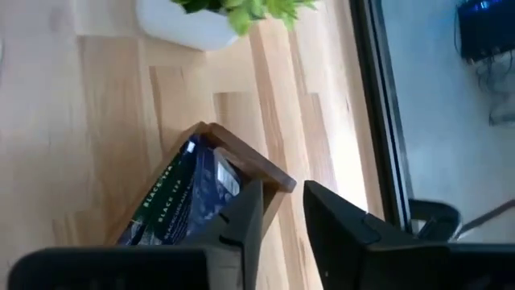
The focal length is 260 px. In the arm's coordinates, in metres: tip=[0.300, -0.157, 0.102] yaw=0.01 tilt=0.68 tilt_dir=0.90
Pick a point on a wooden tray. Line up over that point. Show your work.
Wooden tray: pixel (254, 166)
Going straight down, the gripper lands at: (211, 186)
Offset right in the picture: about 0.004 m
Offset up in the picture: about 0.012 m
Picture right, in the arm's axes = (cos(yaw), sin(yaw)) = (cos(0.01), sin(0.01)) = (1.000, 0.010)
Picture up, in the arm's axes = (-sin(yaw), cos(yaw)) = (-0.010, 1.000)
Move = offset right * picture right + offset up * picture up = 0.004 * (1.000, 0.010) + 0.012 * (-0.010, 1.000) = (0.004, 0.012) m
Target = tip + move = (0.300, -0.157) + (0.004, 0.012) = (0.304, -0.145) m
Length of the move = sqrt(0.004^2 + 0.012^2) = 0.013 m
Lined up before moving (within 0.02 m)? 0.013 < 0.02, so yes
